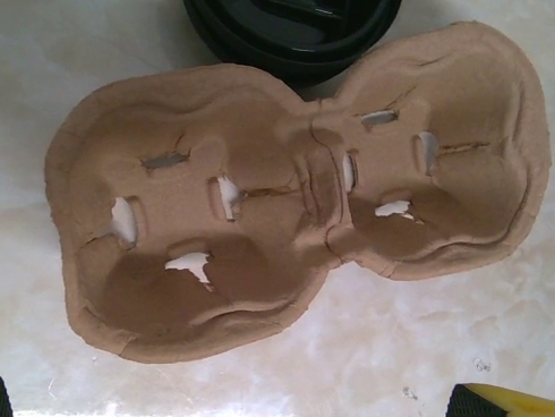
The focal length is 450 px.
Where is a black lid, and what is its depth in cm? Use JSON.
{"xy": [298, 22], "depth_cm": 18.8}
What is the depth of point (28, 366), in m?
0.190
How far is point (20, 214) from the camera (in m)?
0.183
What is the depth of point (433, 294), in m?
0.252
